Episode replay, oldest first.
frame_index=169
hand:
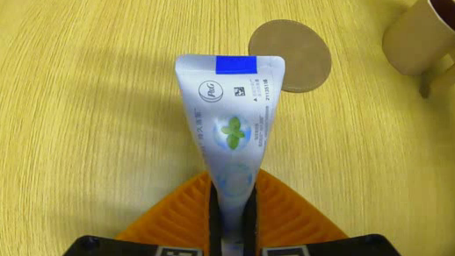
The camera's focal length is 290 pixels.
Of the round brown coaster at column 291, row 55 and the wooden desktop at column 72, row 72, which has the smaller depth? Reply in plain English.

For the round brown coaster at column 291, row 55 versus the wooden desktop at column 72, row 72, closer to the camera is the wooden desktop.

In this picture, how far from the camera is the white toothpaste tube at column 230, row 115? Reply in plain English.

In this image, the depth of the white toothpaste tube at column 230, row 115 is roughly 0.107 metres.

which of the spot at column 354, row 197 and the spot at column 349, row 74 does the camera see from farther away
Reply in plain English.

Of the pair the spot at column 354, row 197 and the spot at column 349, row 74, the one farther out is the spot at column 349, row 74.

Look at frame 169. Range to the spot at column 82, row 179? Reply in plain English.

Measured from the camera, the spot at column 82, row 179 is 0.208 metres away.

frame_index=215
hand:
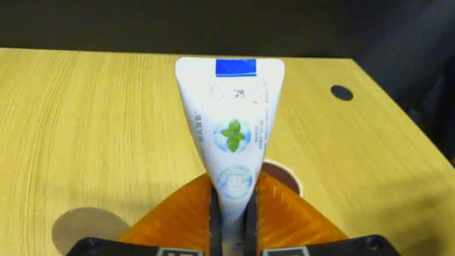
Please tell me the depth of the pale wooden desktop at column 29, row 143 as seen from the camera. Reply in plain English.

The range from the camera to the pale wooden desktop at column 29, row 143 is 0.334 metres.

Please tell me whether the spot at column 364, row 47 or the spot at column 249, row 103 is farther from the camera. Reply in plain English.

Of the spot at column 364, row 47 and the spot at column 249, row 103, the one with the larger depth is the spot at column 364, row 47.

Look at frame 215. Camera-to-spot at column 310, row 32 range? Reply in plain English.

Seen from the camera, the spot at column 310, row 32 lies at a depth of 0.574 metres.

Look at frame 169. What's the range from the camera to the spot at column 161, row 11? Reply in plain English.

Looking through the camera, the spot at column 161, row 11 is about 0.262 metres away.

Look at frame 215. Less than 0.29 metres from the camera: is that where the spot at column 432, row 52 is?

no

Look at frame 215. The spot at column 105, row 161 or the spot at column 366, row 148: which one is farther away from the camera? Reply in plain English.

Looking at the spot at column 105, row 161 and the spot at column 366, row 148, the one further back is the spot at column 366, row 148.

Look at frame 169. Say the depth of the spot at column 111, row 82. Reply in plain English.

The spot at column 111, row 82 lies at roughly 0.234 metres from the camera.

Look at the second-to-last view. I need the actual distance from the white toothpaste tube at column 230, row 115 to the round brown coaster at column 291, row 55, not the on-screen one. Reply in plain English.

The distance separating the white toothpaste tube at column 230, row 115 and the round brown coaster at column 291, row 55 is roughly 0.194 metres.

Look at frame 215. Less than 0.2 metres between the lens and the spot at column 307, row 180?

no

